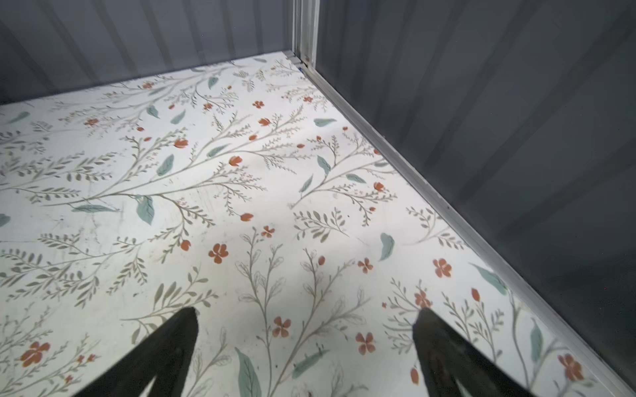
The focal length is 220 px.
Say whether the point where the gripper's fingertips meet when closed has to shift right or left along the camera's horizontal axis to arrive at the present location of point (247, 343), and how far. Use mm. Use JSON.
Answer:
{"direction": "left", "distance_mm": 41}

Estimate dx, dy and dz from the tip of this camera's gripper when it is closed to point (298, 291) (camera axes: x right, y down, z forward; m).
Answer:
(-0.005, 0.024, 0.087)

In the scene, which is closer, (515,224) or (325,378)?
(325,378)

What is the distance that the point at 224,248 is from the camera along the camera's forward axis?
0.652 feet

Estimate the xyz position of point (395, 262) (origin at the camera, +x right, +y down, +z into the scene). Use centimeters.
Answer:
(7.9, 5.7, 19.8)

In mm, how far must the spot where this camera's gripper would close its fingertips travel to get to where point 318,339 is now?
85

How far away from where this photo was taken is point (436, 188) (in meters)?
0.301

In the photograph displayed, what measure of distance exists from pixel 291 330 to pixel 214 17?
453mm

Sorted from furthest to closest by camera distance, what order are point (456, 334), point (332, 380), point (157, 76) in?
1. point (157, 76)
2. point (332, 380)
3. point (456, 334)

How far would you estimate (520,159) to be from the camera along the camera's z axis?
21.0 centimetres

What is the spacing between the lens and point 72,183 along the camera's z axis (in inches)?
9.09

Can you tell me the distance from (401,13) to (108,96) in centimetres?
40.8

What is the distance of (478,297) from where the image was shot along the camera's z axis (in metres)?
0.184

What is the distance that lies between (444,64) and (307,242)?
0.763ft

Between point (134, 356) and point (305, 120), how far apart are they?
284 mm

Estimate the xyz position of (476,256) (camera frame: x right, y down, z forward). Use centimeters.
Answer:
(15.7, 5.4, 20.5)

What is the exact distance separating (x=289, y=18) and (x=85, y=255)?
0.465 m

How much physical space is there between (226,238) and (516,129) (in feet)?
0.931

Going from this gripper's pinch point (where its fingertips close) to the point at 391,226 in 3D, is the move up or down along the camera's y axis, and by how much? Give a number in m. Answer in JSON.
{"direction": "up", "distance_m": 0.021}

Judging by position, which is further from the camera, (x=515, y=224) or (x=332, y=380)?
(x=515, y=224)

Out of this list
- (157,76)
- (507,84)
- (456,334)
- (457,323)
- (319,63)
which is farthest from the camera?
(319,63)

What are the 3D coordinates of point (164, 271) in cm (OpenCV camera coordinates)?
(-11.8, 6.1, 18.6)

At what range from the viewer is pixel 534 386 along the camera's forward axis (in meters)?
0.152

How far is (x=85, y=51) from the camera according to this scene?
0.331 metres

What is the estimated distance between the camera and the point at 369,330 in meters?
0.168

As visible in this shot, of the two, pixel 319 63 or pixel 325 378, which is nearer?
pixel 325 378

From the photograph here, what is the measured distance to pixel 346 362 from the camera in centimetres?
15.6
